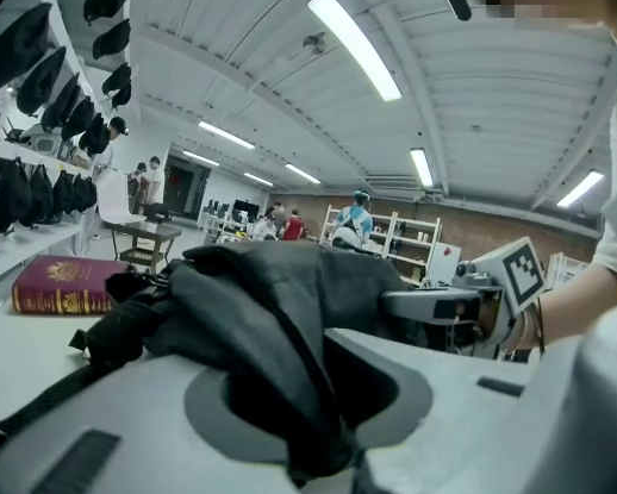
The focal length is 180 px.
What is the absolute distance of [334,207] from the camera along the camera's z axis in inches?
184.42

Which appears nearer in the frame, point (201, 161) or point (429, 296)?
point (429, 296)

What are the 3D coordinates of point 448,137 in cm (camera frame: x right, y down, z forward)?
(204.7, -158.8, 196.7)

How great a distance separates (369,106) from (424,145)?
1168 mm

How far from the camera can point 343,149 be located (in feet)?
11.19

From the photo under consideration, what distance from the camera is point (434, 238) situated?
10.641 ft

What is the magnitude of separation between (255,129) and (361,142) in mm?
2231

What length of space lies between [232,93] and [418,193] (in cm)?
422.0

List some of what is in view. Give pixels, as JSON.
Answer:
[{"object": "dark fabric", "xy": [276, 293]}]

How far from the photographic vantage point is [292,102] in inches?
91.30

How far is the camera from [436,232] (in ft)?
10.54

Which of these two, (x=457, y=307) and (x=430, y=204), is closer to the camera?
(x=457, y=307)

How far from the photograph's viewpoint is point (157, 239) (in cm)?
128.5

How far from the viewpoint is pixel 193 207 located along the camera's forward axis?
4870mm

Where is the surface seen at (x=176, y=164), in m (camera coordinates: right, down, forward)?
(-3.812, -2.355, 4.226)

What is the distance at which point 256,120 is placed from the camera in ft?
9.83

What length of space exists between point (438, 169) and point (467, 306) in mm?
3654

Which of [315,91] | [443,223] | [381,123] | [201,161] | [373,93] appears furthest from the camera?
[201,161]
